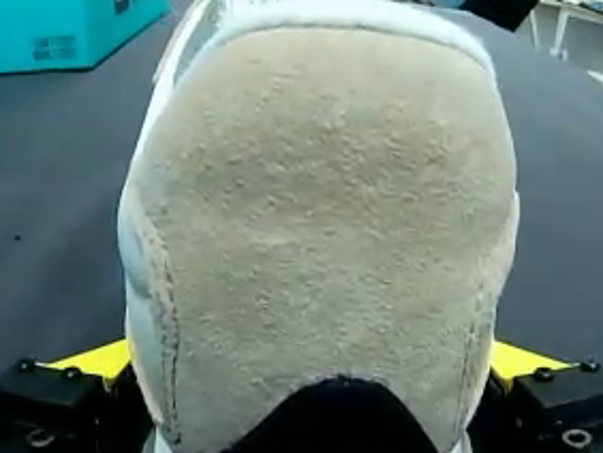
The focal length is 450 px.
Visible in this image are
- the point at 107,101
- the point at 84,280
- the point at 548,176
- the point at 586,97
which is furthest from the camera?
the point at 586,97

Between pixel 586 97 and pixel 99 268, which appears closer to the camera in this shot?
pixel 99 268

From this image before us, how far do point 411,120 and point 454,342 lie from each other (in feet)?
0.124

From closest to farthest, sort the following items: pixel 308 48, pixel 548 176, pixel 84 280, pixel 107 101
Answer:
pixel 308 48 → pixel 84 280 → pixel 548 176 → pixel 107 101

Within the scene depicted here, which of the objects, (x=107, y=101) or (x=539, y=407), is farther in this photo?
(x=107, y=101)

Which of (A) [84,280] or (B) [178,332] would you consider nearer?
(B) [178,332]

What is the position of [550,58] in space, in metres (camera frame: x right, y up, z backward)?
(0.396, 0.255, -0.601)

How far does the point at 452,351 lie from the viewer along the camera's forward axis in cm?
7.3

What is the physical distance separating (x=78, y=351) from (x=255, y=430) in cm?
10.2

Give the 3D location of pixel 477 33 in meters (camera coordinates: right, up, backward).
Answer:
(0.310, 0.331, -0.694)

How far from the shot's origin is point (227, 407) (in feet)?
0.237

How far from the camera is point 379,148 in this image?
66 millimetres

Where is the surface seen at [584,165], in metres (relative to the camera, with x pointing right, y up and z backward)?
(0.212, 0.040, -0.290)

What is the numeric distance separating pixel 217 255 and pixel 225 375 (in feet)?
0.067

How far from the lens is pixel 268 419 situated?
7.0 centimetres

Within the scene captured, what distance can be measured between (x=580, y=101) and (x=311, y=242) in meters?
0.491

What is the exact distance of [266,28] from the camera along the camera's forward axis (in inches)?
2.54

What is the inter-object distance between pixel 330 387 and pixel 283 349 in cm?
1.0

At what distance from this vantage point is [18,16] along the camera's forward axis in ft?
1.179

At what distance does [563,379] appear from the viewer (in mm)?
76

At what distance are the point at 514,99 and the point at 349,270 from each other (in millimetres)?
411

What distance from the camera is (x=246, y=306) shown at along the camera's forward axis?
70mm

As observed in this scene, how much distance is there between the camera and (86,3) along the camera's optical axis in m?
0.368
